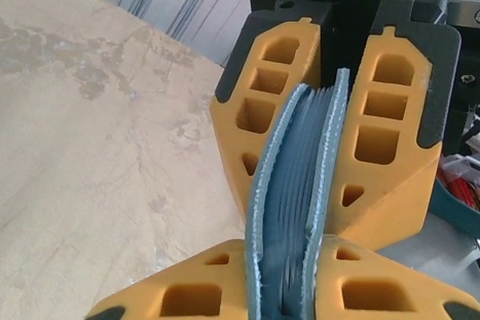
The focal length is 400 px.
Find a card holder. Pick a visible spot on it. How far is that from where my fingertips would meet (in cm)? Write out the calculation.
Where the fingertips would meet: at (278, 255), depth ≈ 9.4 cm
Card holder: at (297, 173), depth ≈ 8.5 cm
Forward = object depth - fingertip depth = 8.5 - 9.4 = -0.9 cm
Right of the fingertips ≈ 0.4 cm
Down from the fingertips ≈ -2.1 cm
Straight-line distance = sqrt(forward^2 + right^2 + down^2) = sqrt((-0.9)^2 + 0.4^2 + (-2.1)^2) = 2.3 cm
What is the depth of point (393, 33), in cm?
11.9
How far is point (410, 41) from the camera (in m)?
0.117
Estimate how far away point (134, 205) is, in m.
0.405
